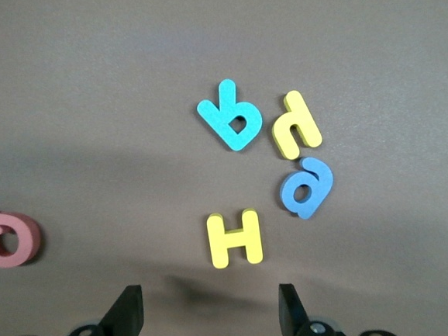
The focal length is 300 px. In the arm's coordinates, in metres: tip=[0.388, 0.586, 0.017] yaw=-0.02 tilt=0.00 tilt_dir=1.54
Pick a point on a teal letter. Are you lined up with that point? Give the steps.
Teal letter: pixel (230, 116)
Going straight down, the gripper lands at: (212, 277)
Gap right in the picture: about 0.012 m
Gap up in the picture: about 0.096 m
Picture right, in the arm's axes = (cos(yaw), sin(yaw)) = (cos(-0.02), sin(-0.02)) = (1.000, -0.020)
Picture up, in the arm's axes = (-sin(yaw), cos(yaw)) = (0.020, 1.000)
Move = gap right * picture right + gap up * picture up = 0.012 * (1.000, -0.020) + 0.096 * (0.020, 1.000) = (0.014, 0.096) m
Goal = tip + move = (0.388, 0.586) + (0.014, 0.096) = (0.402, 0.682) m
Length of the move = sqrt(0.014^2 + 0.096^2) = 0.097 m
Lined up (within 0.02 m)? 0.097 >= 0.02, so no
